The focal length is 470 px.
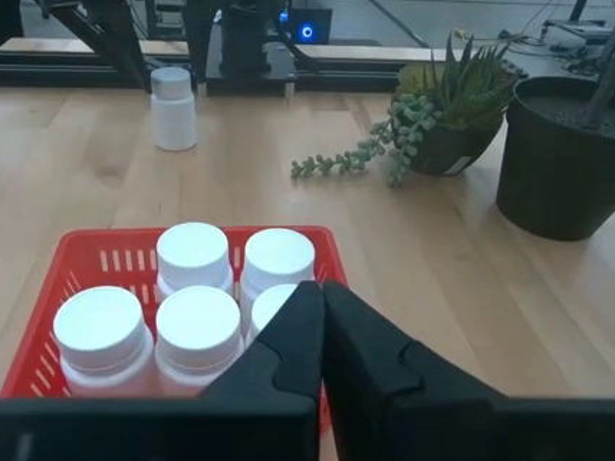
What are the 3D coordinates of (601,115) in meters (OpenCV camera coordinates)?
(0.221, -0.087, 0.365)

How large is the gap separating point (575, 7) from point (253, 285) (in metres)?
4.798

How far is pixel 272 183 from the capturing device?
0.420 meters

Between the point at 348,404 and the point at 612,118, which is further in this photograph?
the point at 612,118

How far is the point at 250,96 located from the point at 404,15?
380.3 cm

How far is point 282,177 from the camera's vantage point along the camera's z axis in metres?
0.431

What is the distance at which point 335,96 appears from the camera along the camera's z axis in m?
0.592

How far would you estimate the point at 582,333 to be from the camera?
31.4 centimetres

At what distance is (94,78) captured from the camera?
0.551 m

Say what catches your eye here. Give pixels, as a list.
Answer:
- basket (94,280)

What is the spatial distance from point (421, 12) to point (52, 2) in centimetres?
422.0

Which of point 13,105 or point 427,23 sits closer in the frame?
point 13,105

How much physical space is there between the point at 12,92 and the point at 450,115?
49.5cm

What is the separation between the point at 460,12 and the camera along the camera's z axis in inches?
161.87

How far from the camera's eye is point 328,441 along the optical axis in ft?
0.778

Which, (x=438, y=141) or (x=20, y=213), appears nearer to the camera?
(x=20, y=213)

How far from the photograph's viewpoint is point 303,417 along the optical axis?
35 mm

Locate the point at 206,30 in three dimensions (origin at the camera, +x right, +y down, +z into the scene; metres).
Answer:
(-0.093, -0.182, 0.419)
